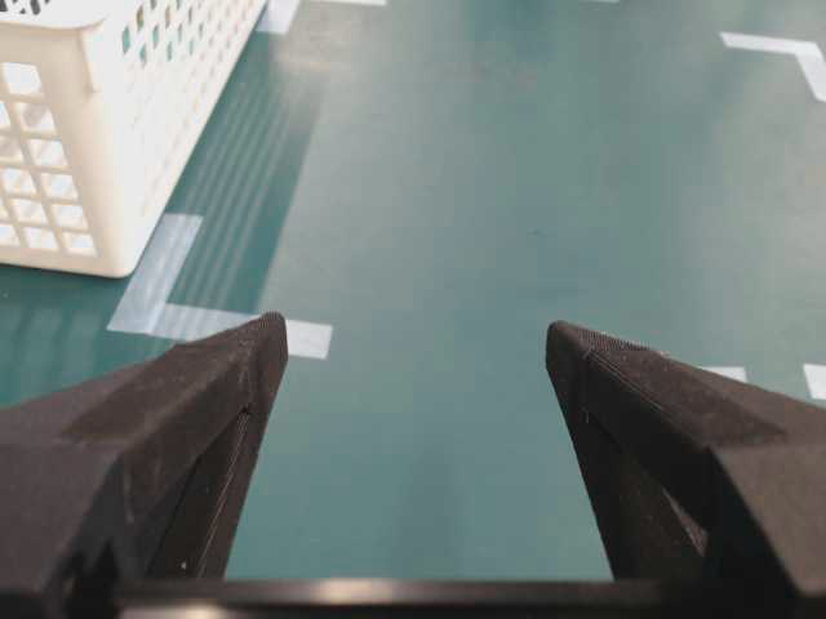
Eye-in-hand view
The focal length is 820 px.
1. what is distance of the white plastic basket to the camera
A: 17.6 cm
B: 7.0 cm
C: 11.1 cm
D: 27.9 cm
D
